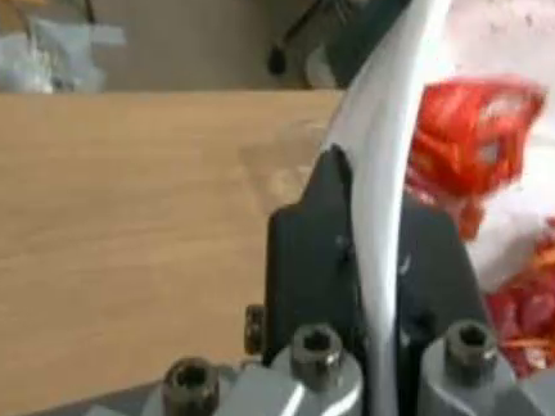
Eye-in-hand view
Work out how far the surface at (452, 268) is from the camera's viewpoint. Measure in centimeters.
11.5
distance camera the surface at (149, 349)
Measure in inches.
21.4
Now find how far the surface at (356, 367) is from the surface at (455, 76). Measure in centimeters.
12.0
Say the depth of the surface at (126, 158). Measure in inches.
25.4
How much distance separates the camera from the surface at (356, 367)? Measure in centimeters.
10.1
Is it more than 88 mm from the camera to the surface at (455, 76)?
yes
